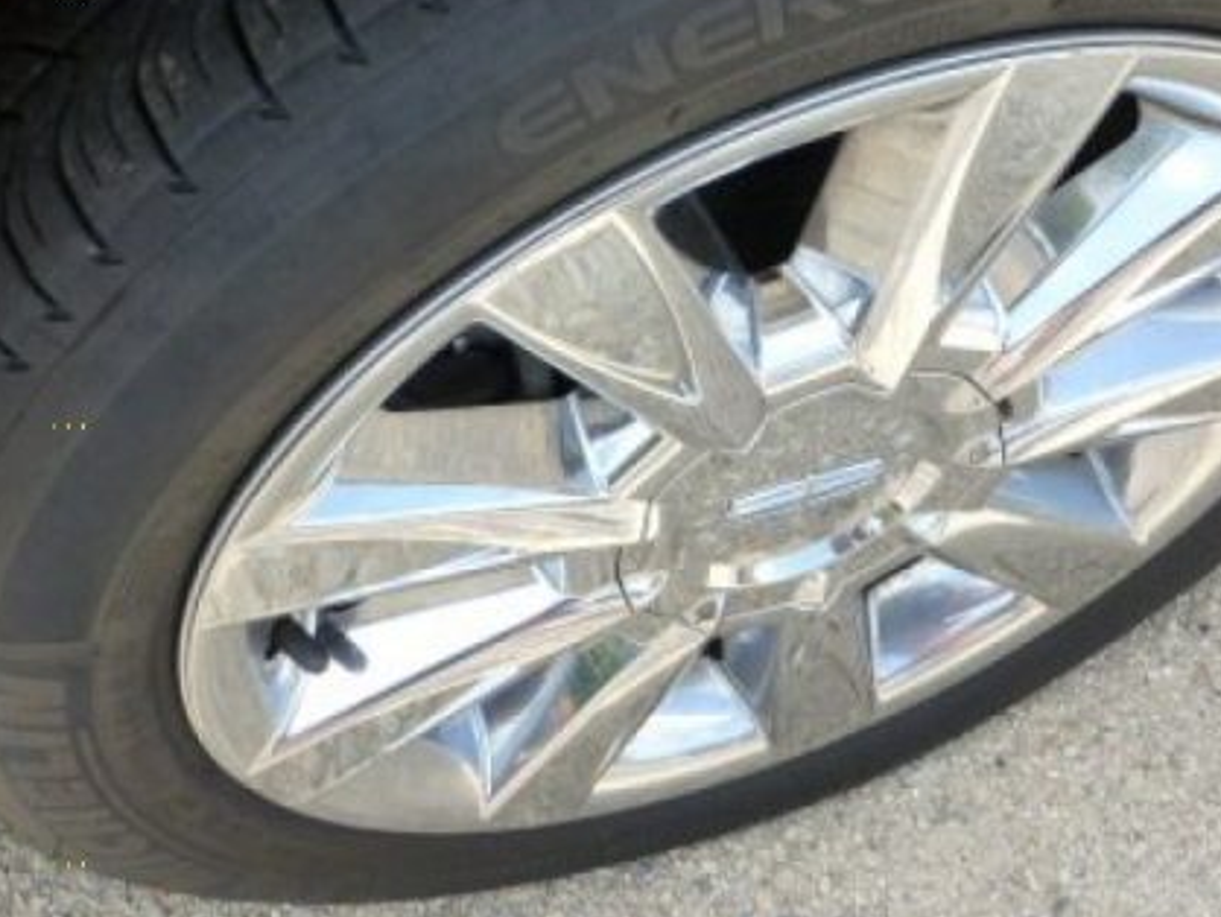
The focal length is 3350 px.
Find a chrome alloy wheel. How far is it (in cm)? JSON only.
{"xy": [787, 430], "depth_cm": 118.7}
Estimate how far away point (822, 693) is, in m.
1.335
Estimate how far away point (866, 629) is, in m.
1.324
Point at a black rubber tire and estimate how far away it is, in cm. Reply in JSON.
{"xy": [614, 30], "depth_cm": 101.5}
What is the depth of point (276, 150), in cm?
101.4
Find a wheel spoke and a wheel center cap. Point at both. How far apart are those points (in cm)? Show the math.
Wheel spoke: pixel (433, 518), depth ≈ 116.3 cm
Wheel center cap: pixel (804, 500), depth ≈ 123.0 cm
Offset in the image plane ≈ 13.2 cm
Depth offset = 123.0 − 116.3 = 6.7 cm
Distance = √(offset in the image plane² + depth offset²) = √(13.2² + 6.7²) = 14.8 cm
